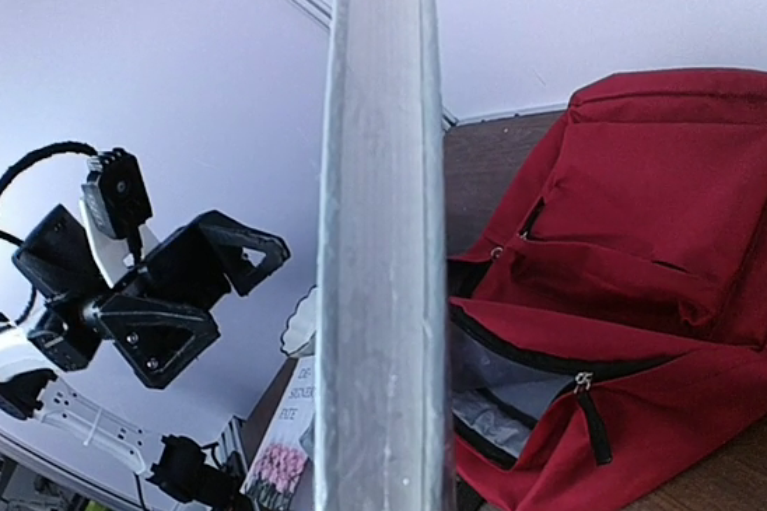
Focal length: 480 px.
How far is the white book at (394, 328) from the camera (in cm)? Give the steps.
Actual size ≈ 1.7 cm
Opposite edges: (318, 328), (444, 329)
Apparent size = √((444 - 318)² + (329 - 328)²) = 126 px
Depth = focal length × actual size / apparent size = 480 × 1.7 / 126 = 6.5 cm
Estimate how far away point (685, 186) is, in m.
0.30
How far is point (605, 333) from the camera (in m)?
0.25
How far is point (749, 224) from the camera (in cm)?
23.8
